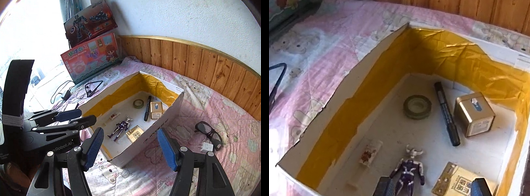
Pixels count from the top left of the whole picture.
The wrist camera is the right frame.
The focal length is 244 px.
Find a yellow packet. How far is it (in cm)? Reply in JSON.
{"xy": [460, 188], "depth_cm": 30.2}
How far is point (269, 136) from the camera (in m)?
0.36
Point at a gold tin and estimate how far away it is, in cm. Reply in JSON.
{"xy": [474, 118], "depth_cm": 35.1}
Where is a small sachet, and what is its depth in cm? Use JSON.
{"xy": [370, 153], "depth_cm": 34.5}
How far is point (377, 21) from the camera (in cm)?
58.6
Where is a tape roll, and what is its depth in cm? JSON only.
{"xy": [418, 107], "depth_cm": 41.1}
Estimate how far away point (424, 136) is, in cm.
38.2
